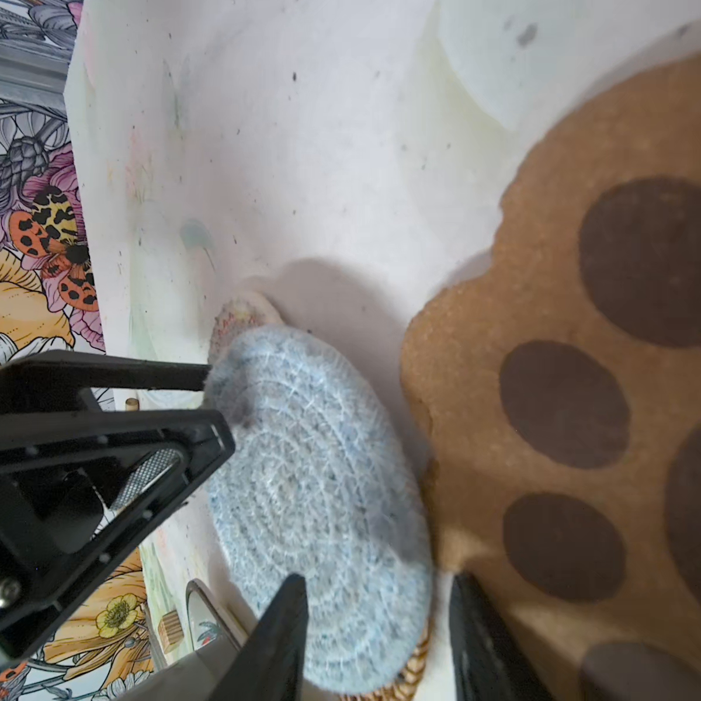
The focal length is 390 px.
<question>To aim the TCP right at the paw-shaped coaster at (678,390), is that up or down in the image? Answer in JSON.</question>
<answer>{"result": "up"}</answer>
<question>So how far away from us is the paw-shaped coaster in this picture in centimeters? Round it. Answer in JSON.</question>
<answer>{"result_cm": 6}</answer>
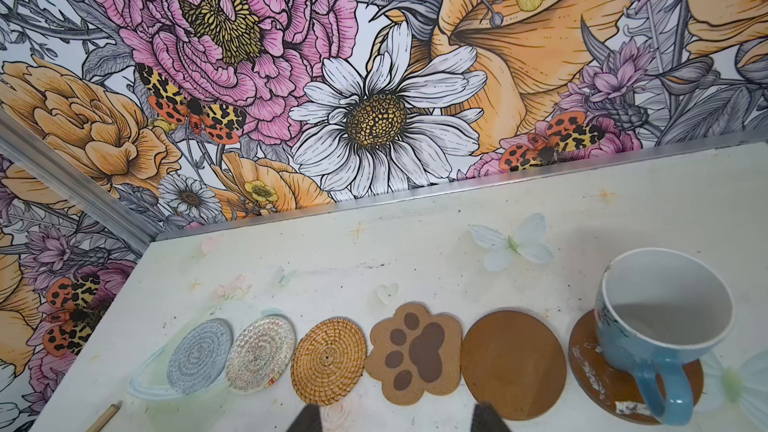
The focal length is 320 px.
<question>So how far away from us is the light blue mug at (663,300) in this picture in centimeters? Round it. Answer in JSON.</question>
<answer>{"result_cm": 29}</answer>
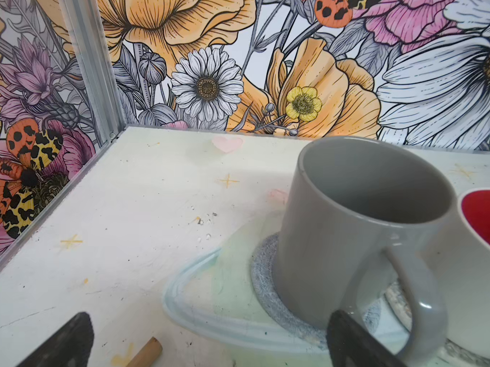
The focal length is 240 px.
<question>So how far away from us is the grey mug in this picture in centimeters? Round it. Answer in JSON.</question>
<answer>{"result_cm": 18}</answer>
